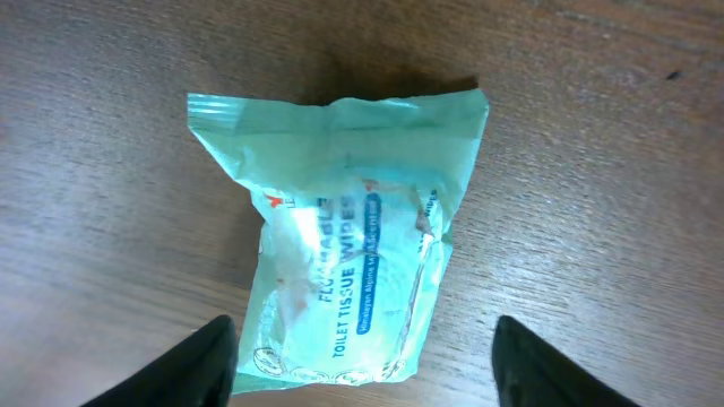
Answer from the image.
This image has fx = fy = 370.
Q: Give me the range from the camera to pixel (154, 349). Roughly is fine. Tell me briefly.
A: 200 mm or so.
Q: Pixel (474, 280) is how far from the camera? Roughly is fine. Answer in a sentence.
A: Pixel (474, 280) sits about 149 mm away.
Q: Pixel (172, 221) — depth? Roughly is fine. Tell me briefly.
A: Estimated at 156 mm.
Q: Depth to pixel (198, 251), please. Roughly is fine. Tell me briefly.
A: Maybe 162 mm.
